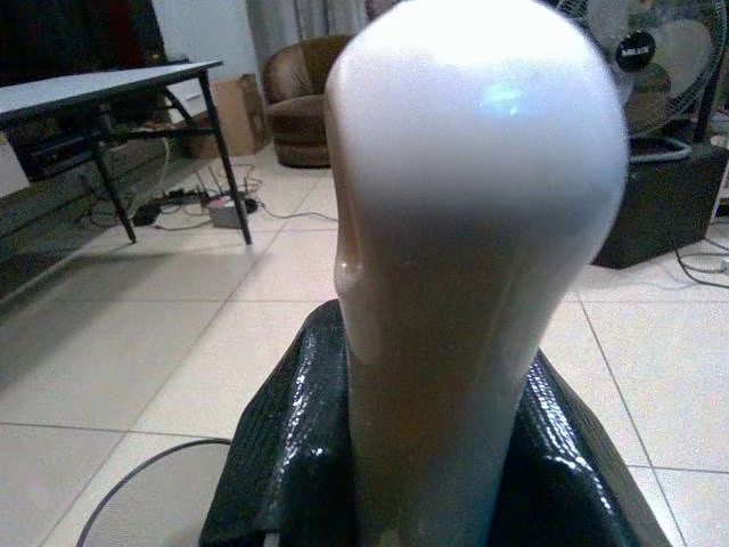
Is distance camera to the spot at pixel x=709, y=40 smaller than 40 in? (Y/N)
N
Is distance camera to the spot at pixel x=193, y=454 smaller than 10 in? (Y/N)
N
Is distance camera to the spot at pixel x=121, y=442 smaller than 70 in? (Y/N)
Y
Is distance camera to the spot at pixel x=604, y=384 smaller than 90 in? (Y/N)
Y
